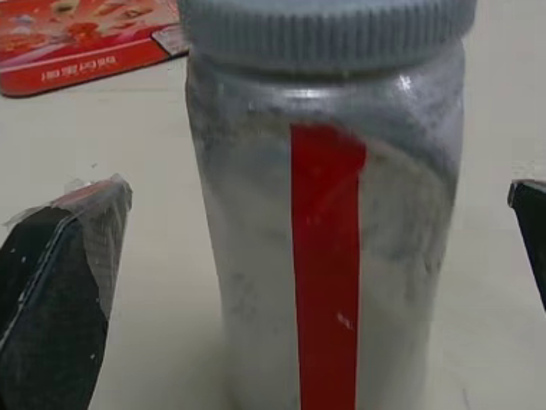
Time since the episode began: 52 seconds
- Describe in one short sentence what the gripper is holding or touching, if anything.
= The gripper does not appear to be holding or touching anything.
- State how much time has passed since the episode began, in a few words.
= 52 seconds
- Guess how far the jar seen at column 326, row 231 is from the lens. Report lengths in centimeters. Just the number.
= 9.0
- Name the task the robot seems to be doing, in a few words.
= reaching to grasp a container
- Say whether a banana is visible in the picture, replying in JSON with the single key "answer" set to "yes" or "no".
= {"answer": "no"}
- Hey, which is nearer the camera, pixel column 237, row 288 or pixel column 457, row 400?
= pixel column 237, row 288
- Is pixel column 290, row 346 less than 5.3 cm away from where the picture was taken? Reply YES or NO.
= NO
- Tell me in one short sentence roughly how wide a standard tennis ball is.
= A standard tennis ball is about 6.7 centimetres wide.
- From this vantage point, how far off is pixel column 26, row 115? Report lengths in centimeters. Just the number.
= 30.7
